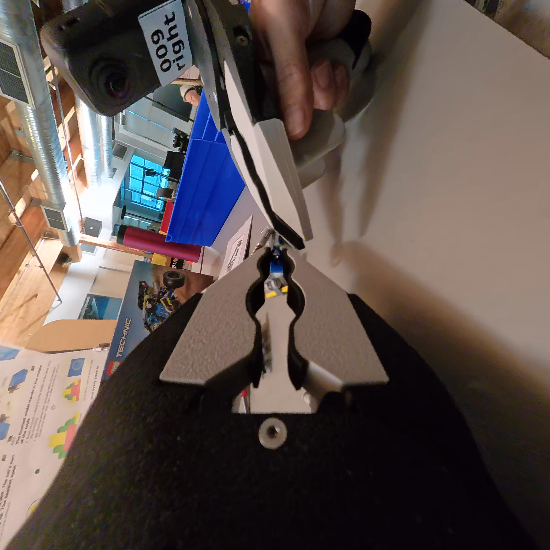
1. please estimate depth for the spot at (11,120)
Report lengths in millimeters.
Around 3562 millimeters.
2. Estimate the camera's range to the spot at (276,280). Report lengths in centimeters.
Around 20.3 centimeters.
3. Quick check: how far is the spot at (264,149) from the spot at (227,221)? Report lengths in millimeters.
Around 375 millimeters.
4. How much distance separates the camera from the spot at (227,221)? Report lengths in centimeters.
Around 47.9 centimeters.
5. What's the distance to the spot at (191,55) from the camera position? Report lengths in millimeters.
Around 168 millimeters.
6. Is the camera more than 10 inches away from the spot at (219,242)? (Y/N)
Y.
